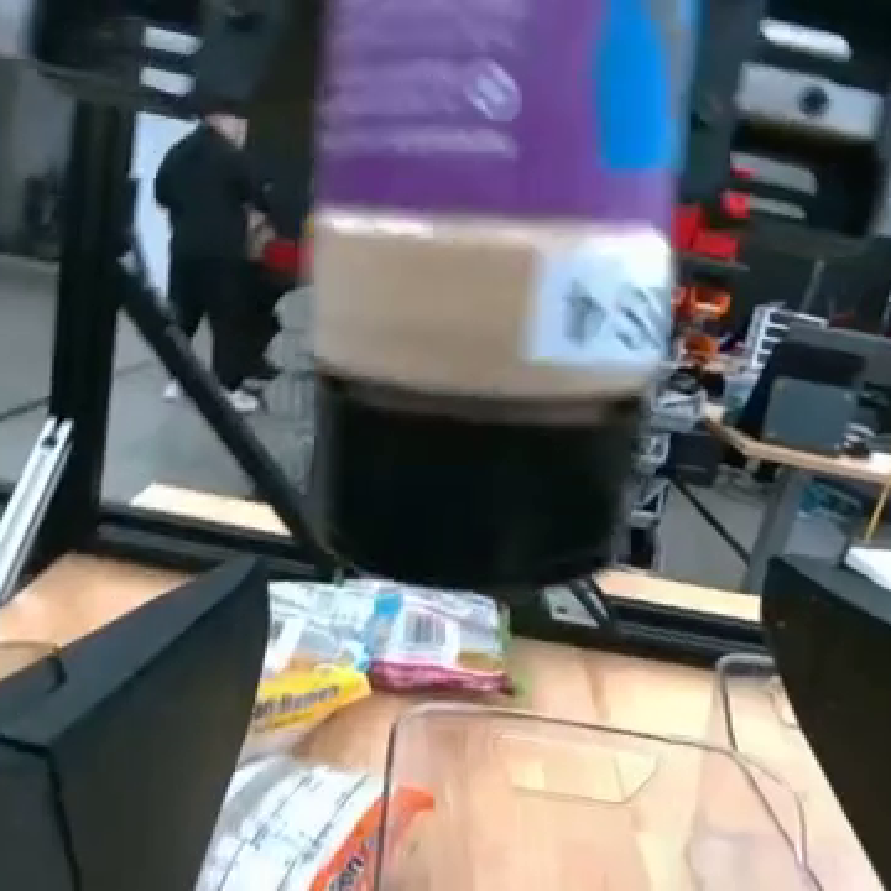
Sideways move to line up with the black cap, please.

left by 7mm

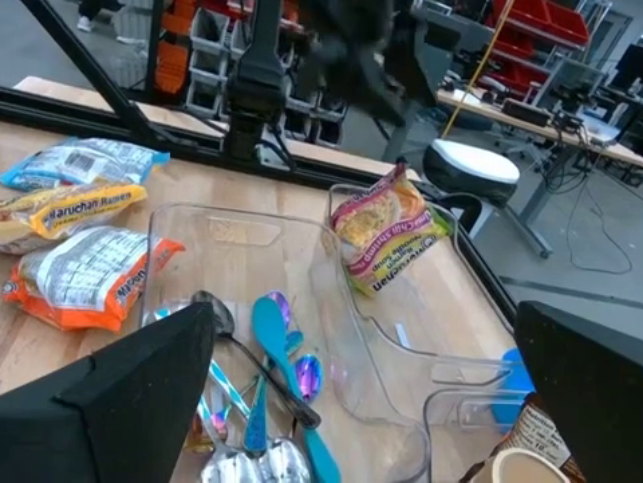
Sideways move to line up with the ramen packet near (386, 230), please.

right by 61mm

